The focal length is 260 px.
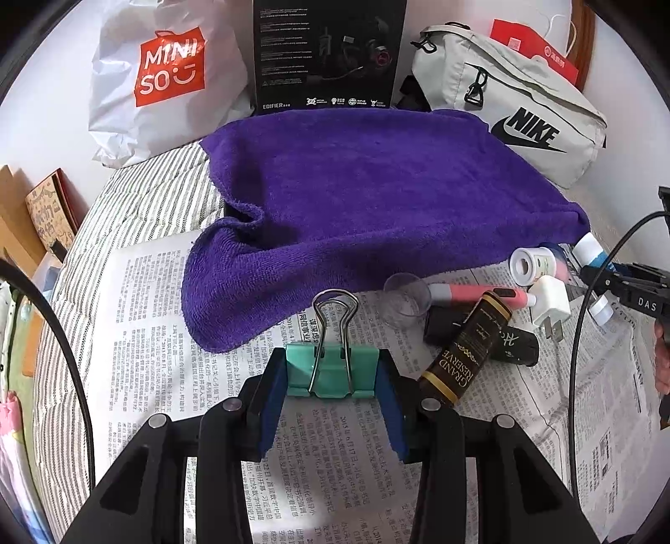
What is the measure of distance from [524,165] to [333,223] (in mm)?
262

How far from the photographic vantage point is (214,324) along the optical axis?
11.6cm

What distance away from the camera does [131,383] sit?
4.20 inches

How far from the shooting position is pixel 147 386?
0.107 m

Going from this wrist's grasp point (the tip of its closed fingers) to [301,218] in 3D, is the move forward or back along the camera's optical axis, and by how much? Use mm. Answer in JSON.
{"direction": "forward", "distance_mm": 46}

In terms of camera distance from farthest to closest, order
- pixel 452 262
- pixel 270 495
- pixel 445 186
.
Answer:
1. pixel 445 186
2. pixel 452 262
3. pixel 270 495

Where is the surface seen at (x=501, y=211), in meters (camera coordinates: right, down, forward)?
(0.164, -0.076, 0.200)

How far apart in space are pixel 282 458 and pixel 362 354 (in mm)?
61

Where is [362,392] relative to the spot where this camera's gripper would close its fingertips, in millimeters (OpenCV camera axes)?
(15, 12, -20)

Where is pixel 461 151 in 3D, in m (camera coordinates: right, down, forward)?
(0.165, -0.176, 0.262)

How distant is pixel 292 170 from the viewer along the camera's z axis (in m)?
0.210

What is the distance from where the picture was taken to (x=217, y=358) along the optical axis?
0.401ft

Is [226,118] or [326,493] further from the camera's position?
[226,118]

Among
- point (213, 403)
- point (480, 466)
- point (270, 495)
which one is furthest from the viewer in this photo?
point (213, 403)

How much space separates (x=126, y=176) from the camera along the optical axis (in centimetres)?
23.1

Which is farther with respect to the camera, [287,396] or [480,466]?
[287,396]

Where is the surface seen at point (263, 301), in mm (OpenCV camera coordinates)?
(-33, 5, 121)

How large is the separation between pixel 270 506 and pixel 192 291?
0.107 metres

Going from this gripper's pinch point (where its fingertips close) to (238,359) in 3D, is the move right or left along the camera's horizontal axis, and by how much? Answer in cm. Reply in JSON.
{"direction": "left", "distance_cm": 4.8}

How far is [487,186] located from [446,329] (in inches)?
7.60

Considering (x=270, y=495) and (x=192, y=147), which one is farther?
(x=192, y=147)

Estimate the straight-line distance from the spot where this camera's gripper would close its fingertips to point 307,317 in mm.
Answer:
25

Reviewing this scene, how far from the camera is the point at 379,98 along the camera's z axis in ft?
1.036

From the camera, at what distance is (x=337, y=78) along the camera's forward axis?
280 mm

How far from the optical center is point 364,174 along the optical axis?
0.691ft

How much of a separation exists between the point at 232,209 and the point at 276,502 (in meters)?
0.152
